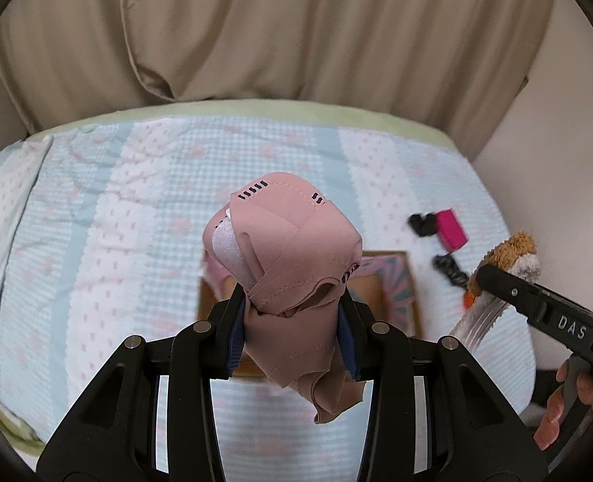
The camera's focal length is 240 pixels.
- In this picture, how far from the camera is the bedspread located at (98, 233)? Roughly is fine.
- It's roughly 38 centimeters from the lens.
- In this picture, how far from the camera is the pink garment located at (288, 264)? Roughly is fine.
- It's roughly 10 centimeters from the lens.
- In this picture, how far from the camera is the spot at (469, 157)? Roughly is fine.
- It's roughly 80 centimeters from the lens.
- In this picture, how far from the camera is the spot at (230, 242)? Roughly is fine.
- It's roughly 10 centimeters from the lens.
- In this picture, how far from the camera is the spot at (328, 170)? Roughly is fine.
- It's roughly 54 centimeters from the lens.
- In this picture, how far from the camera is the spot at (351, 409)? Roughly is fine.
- It's roughly 33 centimeters from the lens.
